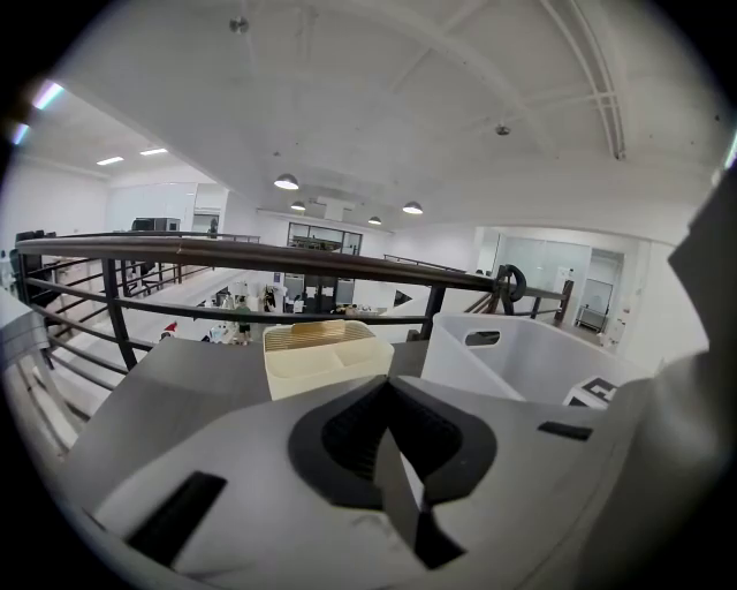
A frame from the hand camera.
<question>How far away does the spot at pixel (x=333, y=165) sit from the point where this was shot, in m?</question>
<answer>Its depth is about 3.828 meters.</answer>
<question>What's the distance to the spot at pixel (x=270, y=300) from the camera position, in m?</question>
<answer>Approximately 6.103 meters.</answer>
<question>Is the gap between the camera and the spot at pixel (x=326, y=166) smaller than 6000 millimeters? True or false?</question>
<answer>True</answer>
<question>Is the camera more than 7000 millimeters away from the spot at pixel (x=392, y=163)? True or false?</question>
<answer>False</answer>
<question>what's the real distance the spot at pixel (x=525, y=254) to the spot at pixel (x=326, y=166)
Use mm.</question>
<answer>Approximately 5833 millimeters.</answer>
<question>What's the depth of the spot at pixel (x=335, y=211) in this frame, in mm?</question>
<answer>The spot at pixel (x=335, y=211) sits about 5642 millimeters away.</answer>
